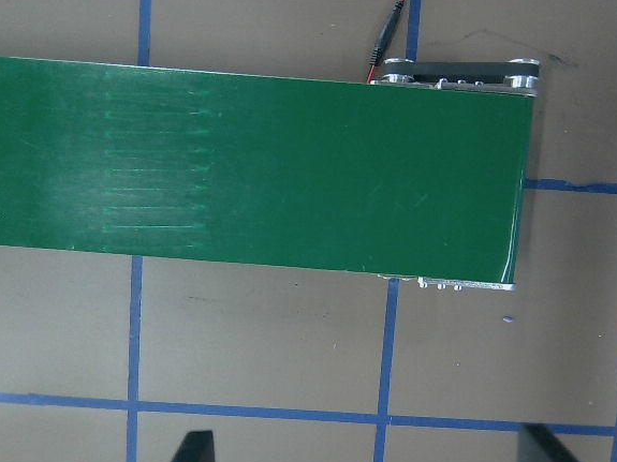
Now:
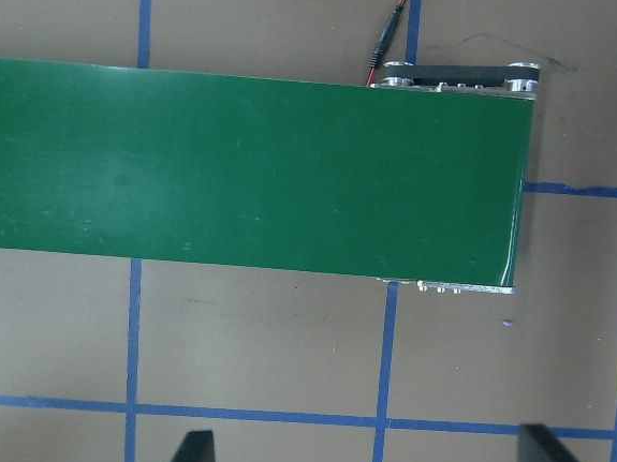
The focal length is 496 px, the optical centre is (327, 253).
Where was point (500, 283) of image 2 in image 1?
[501, 280]
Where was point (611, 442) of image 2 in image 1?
[611, 439]
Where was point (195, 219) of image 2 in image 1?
[196, 216]
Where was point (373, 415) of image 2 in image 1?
[374, 412]
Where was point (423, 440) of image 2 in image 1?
[424, 437]
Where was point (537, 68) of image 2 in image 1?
[537, 64]
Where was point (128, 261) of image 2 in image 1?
[128, 258]
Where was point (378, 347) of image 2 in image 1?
[378, 345]
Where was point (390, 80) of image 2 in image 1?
[390, 77]
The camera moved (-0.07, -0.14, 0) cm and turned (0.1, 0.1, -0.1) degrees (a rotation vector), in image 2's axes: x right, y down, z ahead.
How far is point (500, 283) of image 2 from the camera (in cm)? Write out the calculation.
Same point in image 1: (501, 280)
Lens distortion: small
Without the rotation = (501, 280) rotated by (-0.1, -0.1, 0.1) degrees = (500, 281)
Disparity in y = 281 − 283 = -2 px, too small to triangulate
Estimated depth ≈ 40.3 cm
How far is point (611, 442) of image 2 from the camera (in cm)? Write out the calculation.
Same point in image 1: (611, 439)
Lens distortion: small
Without the rotation = (611, 439) rotated by (-0.1, -0.1, 0.1) degrees = (610, 440)
Disparity in y = 440 − 442 = -2 px, too small to triangulate
Estimated depth ≈ 49.7 cm
